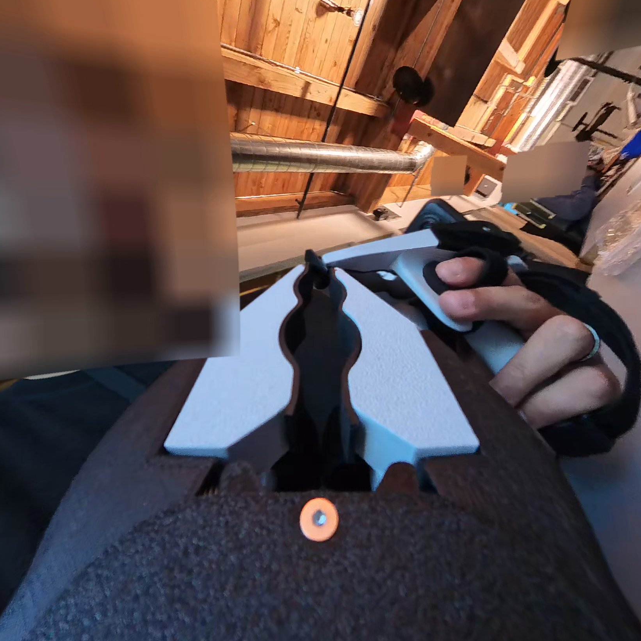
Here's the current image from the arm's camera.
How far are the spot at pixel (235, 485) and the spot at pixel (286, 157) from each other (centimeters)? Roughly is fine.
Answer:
265 cm.
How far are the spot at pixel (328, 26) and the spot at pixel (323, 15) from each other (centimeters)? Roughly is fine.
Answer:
11 cm.
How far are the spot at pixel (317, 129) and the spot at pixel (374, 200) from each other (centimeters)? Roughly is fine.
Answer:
129 cm.
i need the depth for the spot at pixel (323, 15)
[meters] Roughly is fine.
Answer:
2.60 m.
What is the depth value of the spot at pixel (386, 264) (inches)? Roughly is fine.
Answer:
6 in.
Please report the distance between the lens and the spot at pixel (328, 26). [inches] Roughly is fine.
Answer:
107 in.
